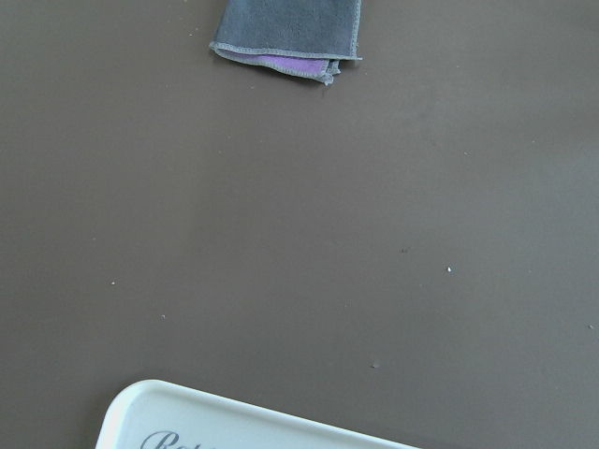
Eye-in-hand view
Query: So how far away from us is the point at x=266, y=37 in this picture?
[A] 252mm
[B] 397mm
Result: B
Query: Which is the more distant of the point at x=549, y=305 and the point at x=451, y=62?
[A] the point at x=549, y=305
[B] the point at x=451, y=62
Result: B
Query: How much is the distance from the point at x=122, y=123 to the point at x=451, y=62?
[A] 637mm
[B] 306mm
[C] 1329mm
Result: B
Query: Range to the point at x=12, y=232?
[A] 1420mm
[B] 376mm
[C] 912mm
[D] 586mm
Result: B
Query: Please verify whether the lens is less than 200mm from the point at x=149, y=194.
[A] No
[B] Yes
Result: A
